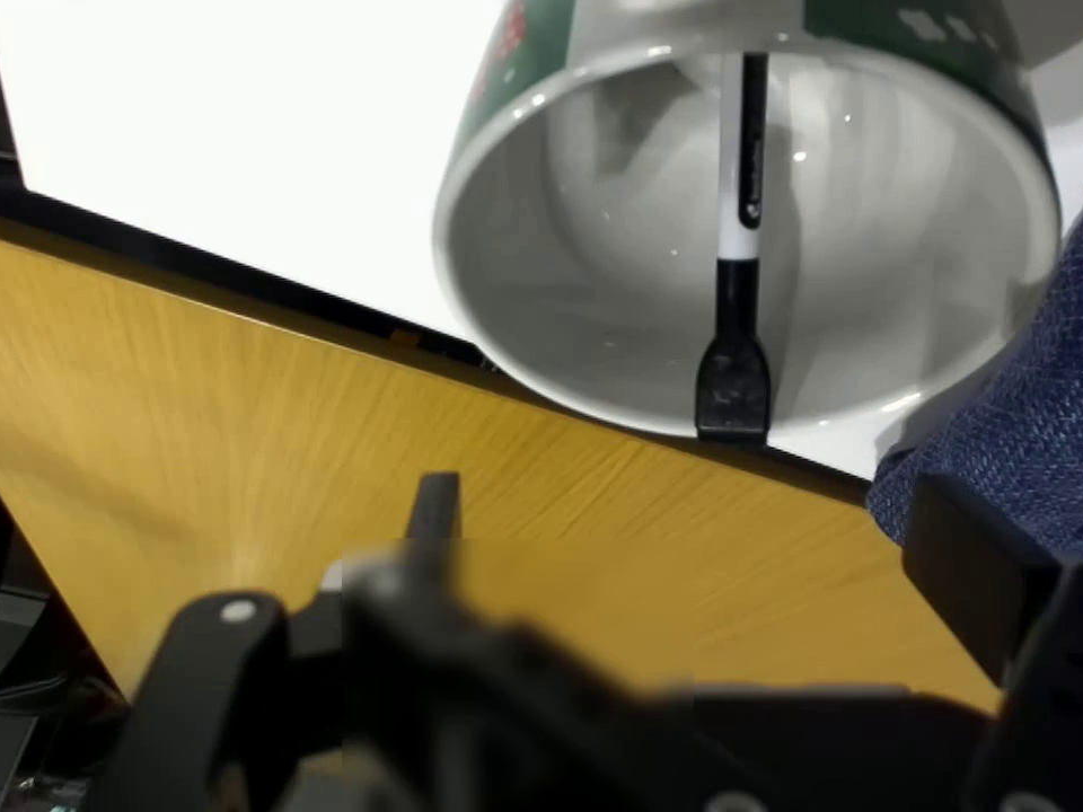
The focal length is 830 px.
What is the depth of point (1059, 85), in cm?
22.0
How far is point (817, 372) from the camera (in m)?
0.212
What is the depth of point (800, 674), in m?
0.722
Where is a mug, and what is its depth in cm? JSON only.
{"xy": [912, 212], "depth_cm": 19.7}
